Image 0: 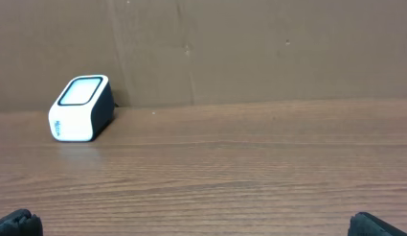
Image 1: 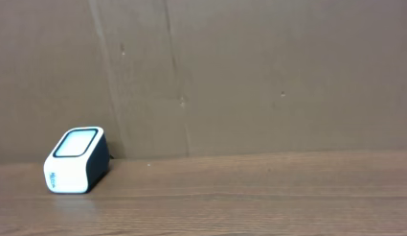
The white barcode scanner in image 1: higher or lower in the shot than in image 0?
Lower.
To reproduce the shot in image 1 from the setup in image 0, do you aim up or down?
Up.
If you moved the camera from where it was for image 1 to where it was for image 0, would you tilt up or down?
Down.
